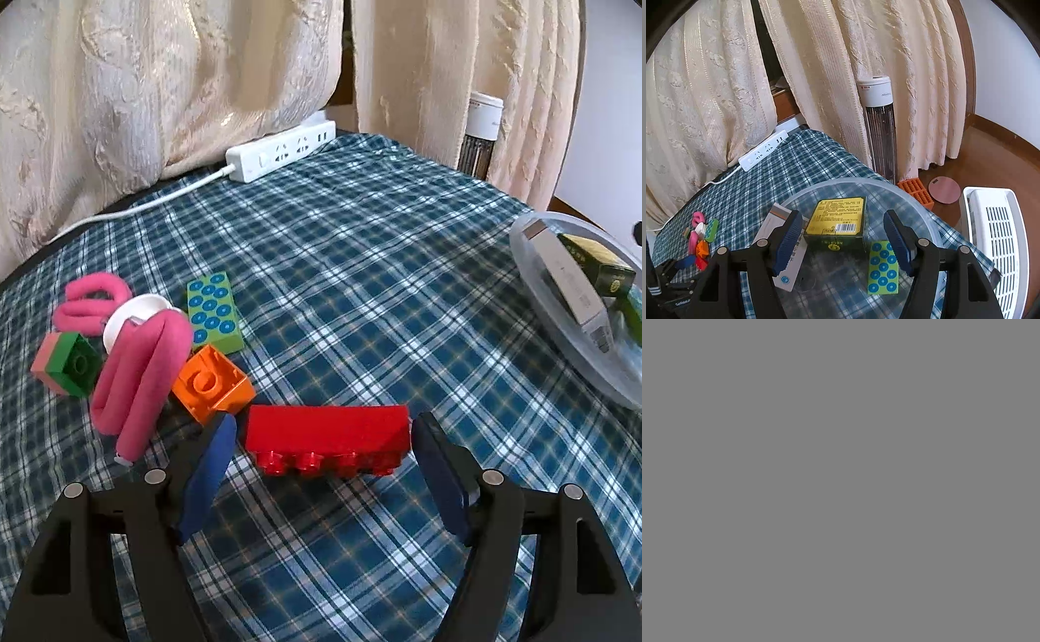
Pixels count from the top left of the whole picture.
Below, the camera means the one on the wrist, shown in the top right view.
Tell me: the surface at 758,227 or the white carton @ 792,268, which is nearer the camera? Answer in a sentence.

For the surface at 758,227 versus the white carton @ 792,268, closer to the camera is the white carton @ 792,268.

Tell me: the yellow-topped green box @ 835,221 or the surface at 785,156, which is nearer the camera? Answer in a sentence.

For the yellow-topped green box @ 835,221 versus the surface at 785,156, closer to the camera is the yellow-topped green box @ 835,221.

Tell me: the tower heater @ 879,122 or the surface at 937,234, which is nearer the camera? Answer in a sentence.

For the tower heater @ 879,122 versus the surface at 937,234, closer to the camera is the surface at 937,234.

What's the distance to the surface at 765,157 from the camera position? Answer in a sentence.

The camera sees the surface at 765,157 at a depth of 43.8 centimeters.

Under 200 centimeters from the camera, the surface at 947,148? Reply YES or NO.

YES

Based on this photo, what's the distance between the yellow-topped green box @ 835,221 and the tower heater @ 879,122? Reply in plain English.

Straight-line distance, the yellow-topped green box @ 835,221 to the tower heater @ 879,122: 46.6 centimeters.

